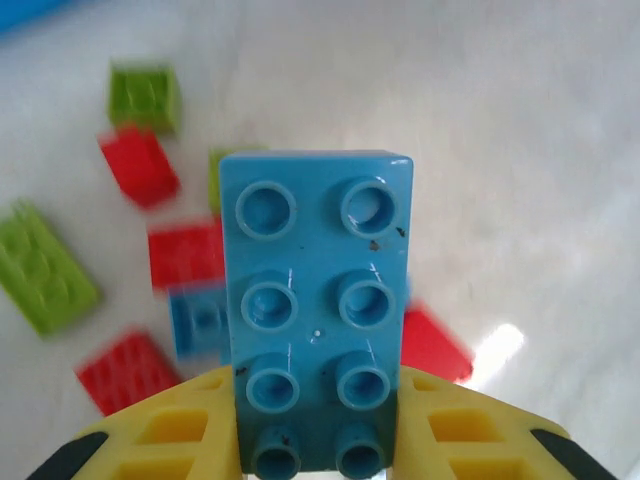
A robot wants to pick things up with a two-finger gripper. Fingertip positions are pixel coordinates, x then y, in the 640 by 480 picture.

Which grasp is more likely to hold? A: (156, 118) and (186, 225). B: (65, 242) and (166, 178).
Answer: A

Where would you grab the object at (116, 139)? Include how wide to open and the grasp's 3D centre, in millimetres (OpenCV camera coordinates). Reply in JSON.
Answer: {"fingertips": [[106, 193], [192, 158]], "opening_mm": 48, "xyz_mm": [-88, -35, 209]}

